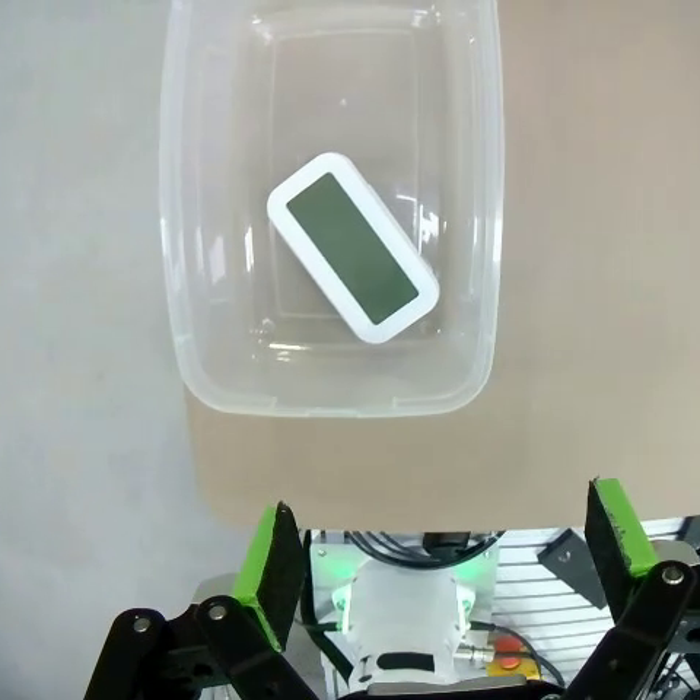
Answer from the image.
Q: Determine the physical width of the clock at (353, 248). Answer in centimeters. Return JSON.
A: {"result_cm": 7.2}
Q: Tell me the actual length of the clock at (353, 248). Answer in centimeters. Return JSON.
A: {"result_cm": 13.7}
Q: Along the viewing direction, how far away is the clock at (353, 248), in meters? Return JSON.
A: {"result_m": 0.364}
